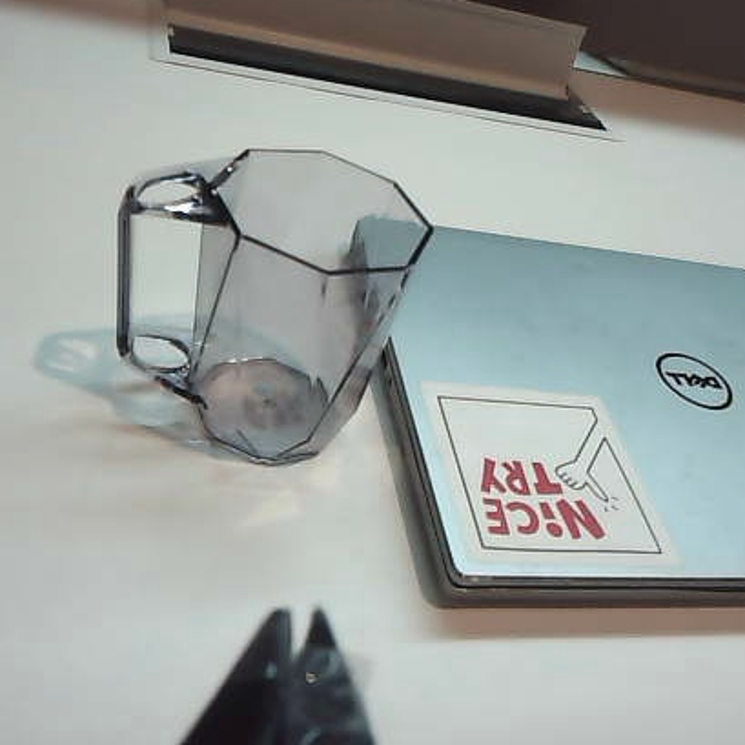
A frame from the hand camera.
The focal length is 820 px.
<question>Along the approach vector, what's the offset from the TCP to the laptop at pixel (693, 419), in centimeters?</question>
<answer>25.4cm in the pointing direction.</answer>
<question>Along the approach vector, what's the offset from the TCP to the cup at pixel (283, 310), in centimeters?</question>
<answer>17.4cm in the pointing direction.</answer>
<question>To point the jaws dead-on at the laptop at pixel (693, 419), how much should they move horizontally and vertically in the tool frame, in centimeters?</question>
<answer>Shift 15.4cm to the right and 15.5cm down.</answer>
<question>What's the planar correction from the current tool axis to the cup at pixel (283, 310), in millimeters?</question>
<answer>You'd move 24mm to the left and 53mm down.</answer>
